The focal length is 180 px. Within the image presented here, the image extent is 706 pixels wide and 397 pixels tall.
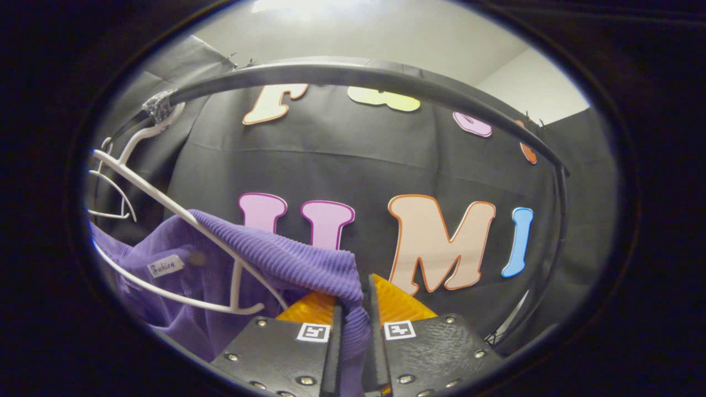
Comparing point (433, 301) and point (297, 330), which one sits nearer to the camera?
point (297, 330)

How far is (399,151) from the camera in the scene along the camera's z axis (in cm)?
44.4

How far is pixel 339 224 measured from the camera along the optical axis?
41.8cm

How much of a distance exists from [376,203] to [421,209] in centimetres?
11.2

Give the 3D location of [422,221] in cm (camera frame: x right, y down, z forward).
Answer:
(16.7, 5.3, 40.2)

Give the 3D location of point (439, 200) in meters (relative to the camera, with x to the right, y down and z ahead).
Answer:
(0.224, -0.006, 0.425)

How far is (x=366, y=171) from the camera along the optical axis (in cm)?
43.6

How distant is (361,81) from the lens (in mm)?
91

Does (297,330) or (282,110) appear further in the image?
(282,110)

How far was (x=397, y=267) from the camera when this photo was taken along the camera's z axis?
394mm

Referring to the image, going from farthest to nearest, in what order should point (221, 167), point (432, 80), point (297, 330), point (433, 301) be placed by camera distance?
point (432, 80)
point (221, 167)
point (433, 301)
point (297, 330)

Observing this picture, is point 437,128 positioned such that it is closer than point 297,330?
No

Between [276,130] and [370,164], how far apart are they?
1.036 ft

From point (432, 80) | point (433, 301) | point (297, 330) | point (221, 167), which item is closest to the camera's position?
point (297, 330)

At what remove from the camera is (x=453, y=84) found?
21.72 inches

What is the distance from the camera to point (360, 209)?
423 millimetres

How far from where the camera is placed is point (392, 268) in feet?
1.294

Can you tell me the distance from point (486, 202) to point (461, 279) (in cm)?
27.5

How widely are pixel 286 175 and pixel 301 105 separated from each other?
280mm

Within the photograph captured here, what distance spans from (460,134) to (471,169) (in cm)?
15.1

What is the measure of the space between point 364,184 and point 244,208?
34.2cm

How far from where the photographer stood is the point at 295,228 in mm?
423

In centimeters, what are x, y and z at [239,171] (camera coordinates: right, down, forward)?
(-34.5, -10.8, 44.0)
